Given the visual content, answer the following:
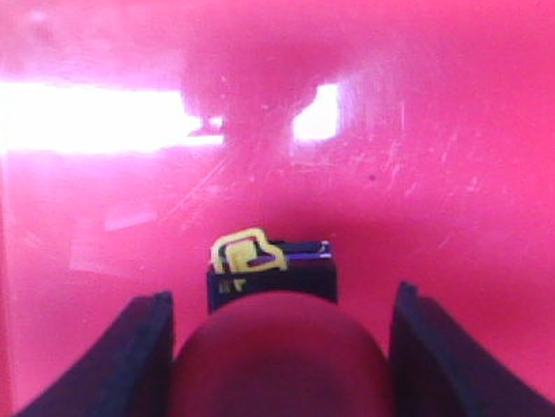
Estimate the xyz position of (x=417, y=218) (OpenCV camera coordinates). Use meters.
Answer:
(0.040, 0.003, 0.197)

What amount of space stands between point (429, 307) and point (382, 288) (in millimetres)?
85

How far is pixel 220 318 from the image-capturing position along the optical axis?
0.115 m

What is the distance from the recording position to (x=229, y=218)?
0.196 m

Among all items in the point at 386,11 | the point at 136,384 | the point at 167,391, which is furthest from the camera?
the point at 386,11

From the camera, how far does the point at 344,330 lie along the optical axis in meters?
0.113

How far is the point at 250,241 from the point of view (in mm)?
148

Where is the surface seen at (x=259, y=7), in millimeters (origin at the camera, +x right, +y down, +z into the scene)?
(-5, -55, 187)

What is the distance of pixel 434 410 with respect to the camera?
0.315 ft

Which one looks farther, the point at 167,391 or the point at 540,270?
the point at 540,270

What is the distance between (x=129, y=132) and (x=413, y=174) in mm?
81

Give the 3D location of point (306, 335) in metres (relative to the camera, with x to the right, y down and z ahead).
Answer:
(0.005, 0.020, 0.110)

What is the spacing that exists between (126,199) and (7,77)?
4.6 centimetres

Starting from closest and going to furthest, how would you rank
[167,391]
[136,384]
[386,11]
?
[136,384] → [167,391] → [386,11]

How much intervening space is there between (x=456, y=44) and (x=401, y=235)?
0.183 ft

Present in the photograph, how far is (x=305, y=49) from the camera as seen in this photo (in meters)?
0.189

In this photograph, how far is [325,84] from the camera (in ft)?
0.626

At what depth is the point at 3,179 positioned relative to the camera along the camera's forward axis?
0.192m

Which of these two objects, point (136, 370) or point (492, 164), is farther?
point (492, 164)

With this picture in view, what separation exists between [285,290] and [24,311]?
0.093 m

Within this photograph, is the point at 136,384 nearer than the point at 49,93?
Yes

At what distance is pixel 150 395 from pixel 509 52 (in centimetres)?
14.0

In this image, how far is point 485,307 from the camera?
200mm
